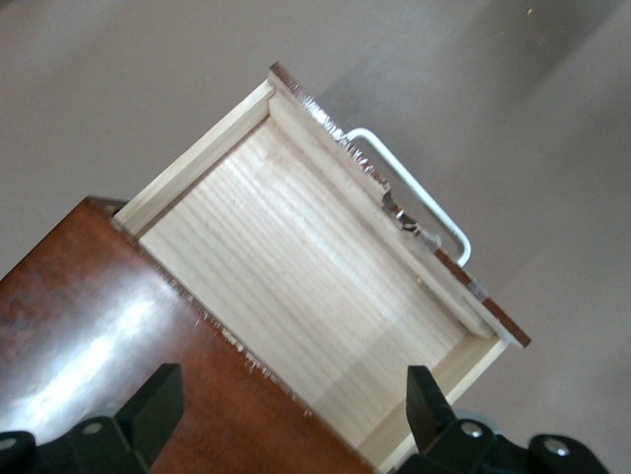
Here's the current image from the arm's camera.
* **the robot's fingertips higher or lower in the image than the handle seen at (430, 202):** lower
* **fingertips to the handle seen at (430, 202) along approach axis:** 0.21m
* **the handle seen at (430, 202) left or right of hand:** right
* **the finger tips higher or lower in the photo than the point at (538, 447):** higher
